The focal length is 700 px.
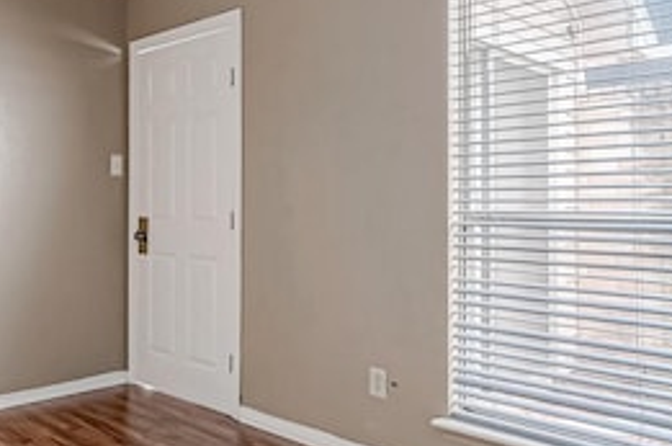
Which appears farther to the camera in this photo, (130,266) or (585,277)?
(130,266)

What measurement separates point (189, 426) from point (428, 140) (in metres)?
1.85

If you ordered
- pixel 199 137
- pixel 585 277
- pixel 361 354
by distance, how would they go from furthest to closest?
1. pixel 199 137
2. pixel 361 354
3. pixel 585 277

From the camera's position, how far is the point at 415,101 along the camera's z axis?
301 cm

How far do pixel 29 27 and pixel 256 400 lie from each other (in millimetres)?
2381

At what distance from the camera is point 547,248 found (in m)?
2.75

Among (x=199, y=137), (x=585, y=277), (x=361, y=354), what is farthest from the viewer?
(x=199, y=137)

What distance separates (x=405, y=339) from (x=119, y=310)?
1957 millimetres

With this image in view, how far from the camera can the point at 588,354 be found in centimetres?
269

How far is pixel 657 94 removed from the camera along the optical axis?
2.54 meters

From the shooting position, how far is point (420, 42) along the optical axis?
2986mm

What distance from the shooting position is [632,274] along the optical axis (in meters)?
2.61

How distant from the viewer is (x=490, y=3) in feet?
9.40

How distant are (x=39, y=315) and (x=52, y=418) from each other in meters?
0.60

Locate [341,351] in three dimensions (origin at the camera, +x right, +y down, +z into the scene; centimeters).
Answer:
(-1, 58, 328)

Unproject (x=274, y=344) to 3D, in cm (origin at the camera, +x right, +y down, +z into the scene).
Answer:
(-33, 60, 354)

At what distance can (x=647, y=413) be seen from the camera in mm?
2571

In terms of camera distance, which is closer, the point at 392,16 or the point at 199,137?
the point at 392,16

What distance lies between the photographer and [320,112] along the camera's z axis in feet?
10.9

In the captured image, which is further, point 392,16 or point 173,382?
point 173,382

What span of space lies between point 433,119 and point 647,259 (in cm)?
89

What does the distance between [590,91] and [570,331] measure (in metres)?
0.84

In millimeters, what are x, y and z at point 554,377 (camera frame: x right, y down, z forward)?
(736, 548, 2775)
